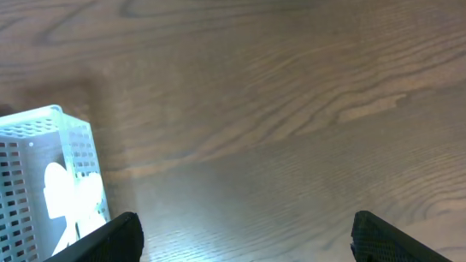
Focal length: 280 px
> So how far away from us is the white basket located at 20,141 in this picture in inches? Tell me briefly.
15.8 inches or so.
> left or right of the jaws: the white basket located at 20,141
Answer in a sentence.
It's left for the white basket located at 20,141.
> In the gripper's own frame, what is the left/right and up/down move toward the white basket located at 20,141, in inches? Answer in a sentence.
It's 12.8 inches left and 4.2 inches down.
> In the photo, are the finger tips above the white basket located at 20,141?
No.
